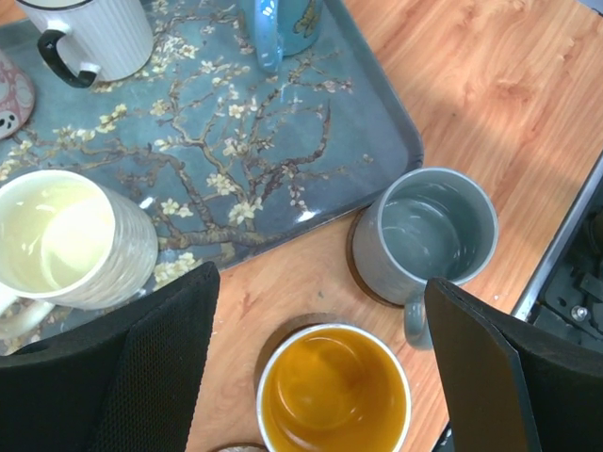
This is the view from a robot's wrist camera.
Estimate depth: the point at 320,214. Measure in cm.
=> Around 38.1 cm
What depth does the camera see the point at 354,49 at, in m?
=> Around 0.426 m
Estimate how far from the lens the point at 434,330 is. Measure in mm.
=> Around 132 mm
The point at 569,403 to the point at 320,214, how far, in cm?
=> Around 32.5 cm
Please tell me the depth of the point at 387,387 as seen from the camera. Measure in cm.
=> Around 26.0 cm
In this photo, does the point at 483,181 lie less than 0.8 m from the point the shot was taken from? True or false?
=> True
